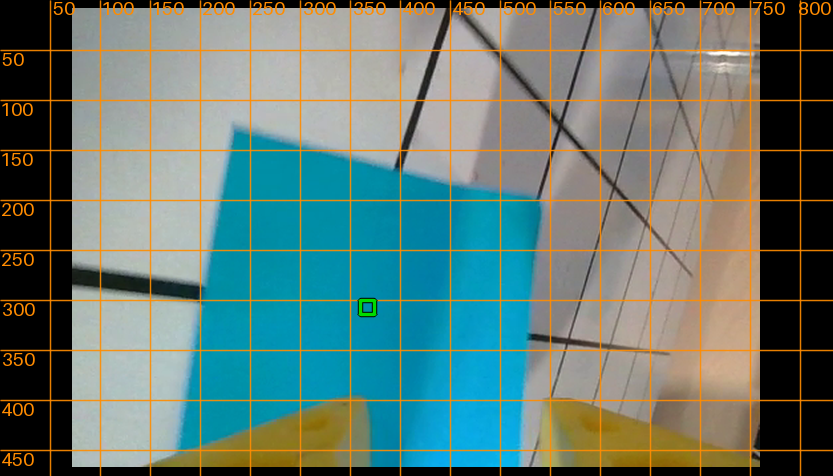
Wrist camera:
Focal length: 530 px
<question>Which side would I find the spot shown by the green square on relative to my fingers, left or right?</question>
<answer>Left.</answer>
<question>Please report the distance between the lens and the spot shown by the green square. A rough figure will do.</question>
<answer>0.16 m.</answer>
